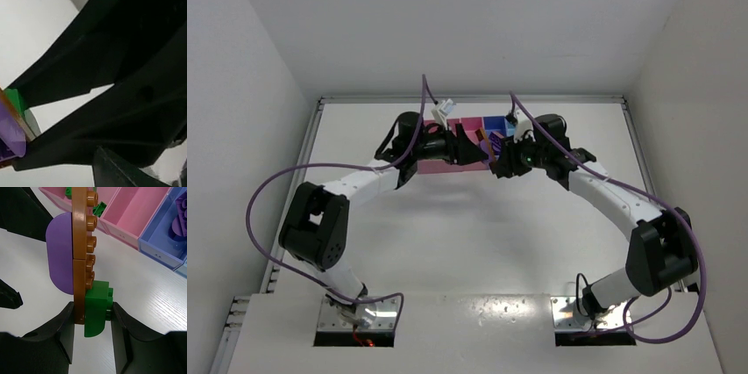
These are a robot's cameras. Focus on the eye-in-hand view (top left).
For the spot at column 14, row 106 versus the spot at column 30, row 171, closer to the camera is the spot at column 14, row 106.
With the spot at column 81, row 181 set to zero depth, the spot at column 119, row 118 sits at -13.8 inches.
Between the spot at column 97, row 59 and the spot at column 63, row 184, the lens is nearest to the spot at column 97, row 59.
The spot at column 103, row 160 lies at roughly 5.2 inches from the camera.
